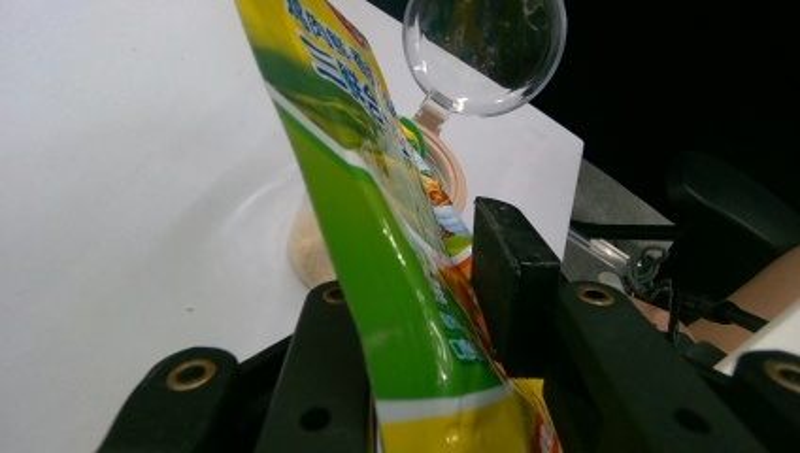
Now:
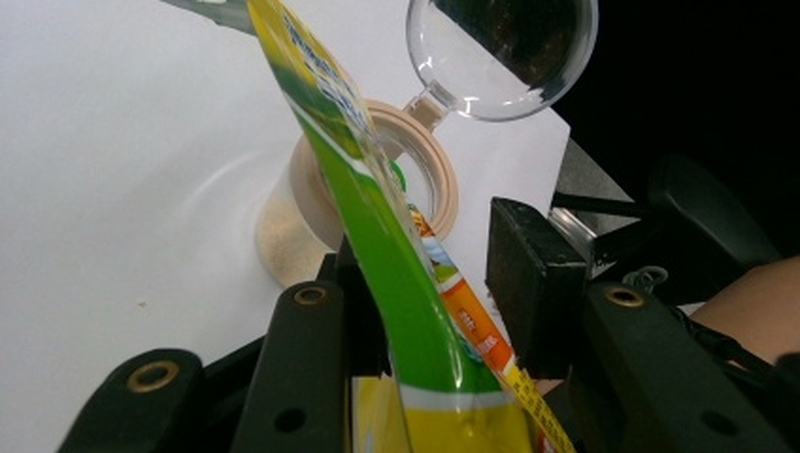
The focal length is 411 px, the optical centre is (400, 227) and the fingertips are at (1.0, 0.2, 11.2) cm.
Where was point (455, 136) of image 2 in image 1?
[469, 152]
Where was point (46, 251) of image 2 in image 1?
[111, 267]
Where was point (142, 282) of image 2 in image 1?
[190, 291]
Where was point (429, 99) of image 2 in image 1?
[431, 105]
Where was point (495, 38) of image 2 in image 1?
[479, 44]
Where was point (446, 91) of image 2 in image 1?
[445, 96]
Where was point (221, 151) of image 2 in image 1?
[255, 179]
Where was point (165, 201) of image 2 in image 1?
[208, 221]
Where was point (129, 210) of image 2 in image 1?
[178, 230]
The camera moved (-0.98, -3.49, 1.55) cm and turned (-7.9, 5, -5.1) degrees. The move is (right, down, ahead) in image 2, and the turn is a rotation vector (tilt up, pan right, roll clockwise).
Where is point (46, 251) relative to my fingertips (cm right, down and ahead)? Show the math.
Match in image 1: (111, 267)
Lens distortion: small
Corrected for the turn = (111, 267) rotated by (7.9, -5, 5.1) degrees = (54, 182)
Parallax in y = 182 - 251 = -69 px
Pixels from centre = 182 - 227 = -45 px
Depth = (focal length * move down - pixels from centre * move ahead) / parallax = (411 * (-3.49) - (-45) * 1.55) / (-69) = (-1434.39 - (-69.75)) / (-69) = -1364.64 / (-69) = 19.8 cm
Right of the camera ≈ -17.3 cm
Down from the camera ≈ 1.2 cm
Offset = (right, down, depth) - fingertips = (-17.3, 1.2, 19.8) - (1.0, 0.2, 11.2) = (-18.3, 1.0, 8.6) cm
Between the fingers? no
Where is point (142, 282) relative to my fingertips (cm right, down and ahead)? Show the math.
Match in image 1: (190, 291)
Lens distortion: small
Corrected for the turn = (190, 291) rotated by (7.9, -5, 5.1) degrees = (142, 214)
Parallax in y = 214 - 282 = -68 px
Pixels from centre = 214 - 227 = -13 px
Depth = (focal length * move down - pixels from centre * move ahead) / parallax = (411 * (-3.49) - (-13) * 1.55) / (-68) = (-1434.39 - (-20.15)) / (-68) = -1414.24 / (-68) = 20.8 cm
Right of the camera = (x - centre x) * depth / focal length = (142 - 400) * 20.8 / 411 = -13.1 cm
Down from the camera = (y - centre y) * depth / focal length = (282 - 227) * 20.8 / 411 = 2.8 cm
Offset = (right, down, depth) - fingertips = (-13.1, 2.8, 20.8) - (1.0, 0.2, 11.2) = (-14.1, 2.6, 9.6) cm
Between the fingers? no
